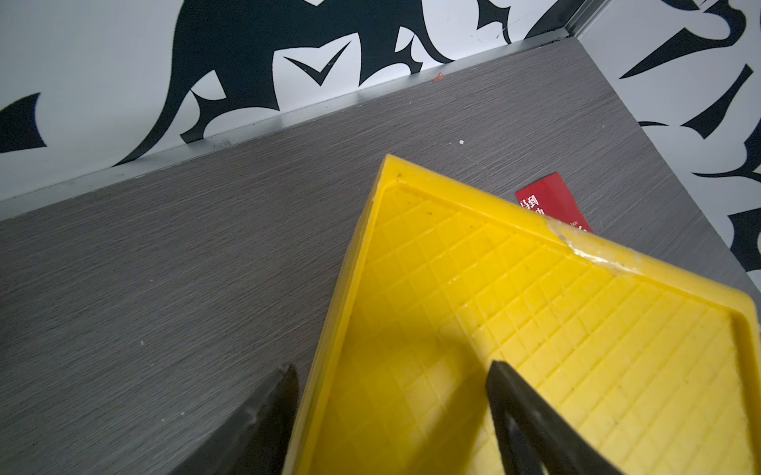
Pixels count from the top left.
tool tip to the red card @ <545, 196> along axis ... 330 mm
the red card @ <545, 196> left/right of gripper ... Right
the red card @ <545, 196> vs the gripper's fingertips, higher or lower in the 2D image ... Higher
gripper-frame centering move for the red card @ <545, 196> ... Right by 247 mm / down by 58 mm
